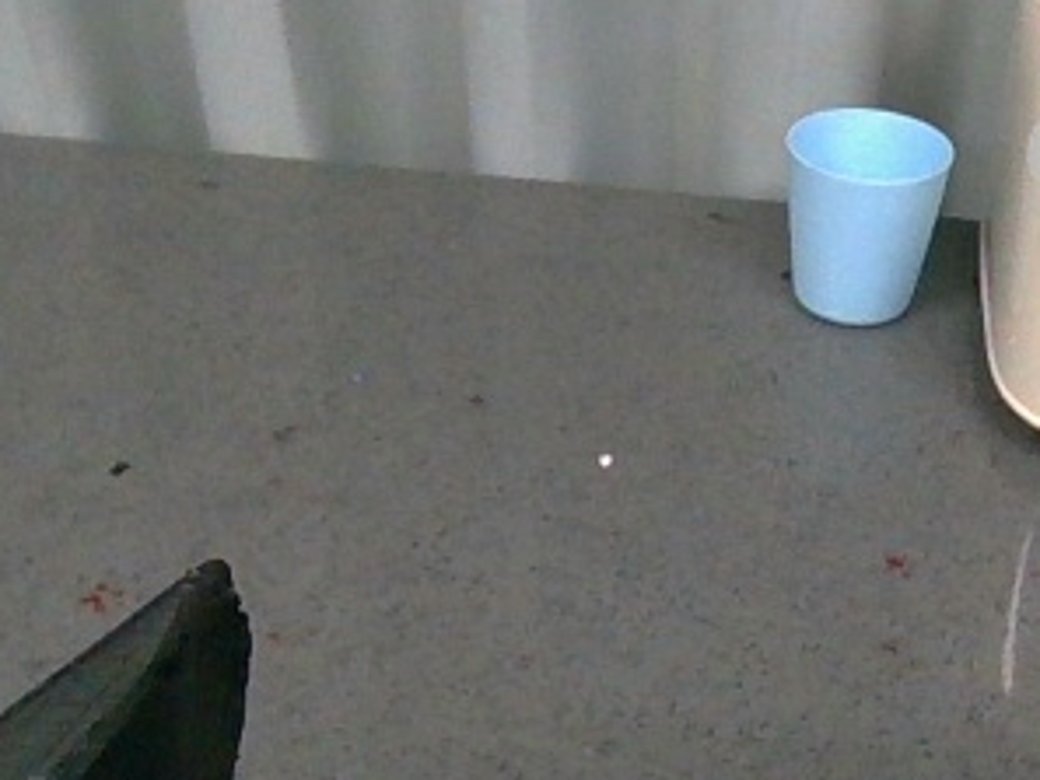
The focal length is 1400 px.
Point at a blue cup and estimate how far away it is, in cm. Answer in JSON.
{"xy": [859, 187], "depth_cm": 61.2}
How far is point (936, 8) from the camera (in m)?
0.728
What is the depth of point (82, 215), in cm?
72.9
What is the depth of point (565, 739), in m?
0.441
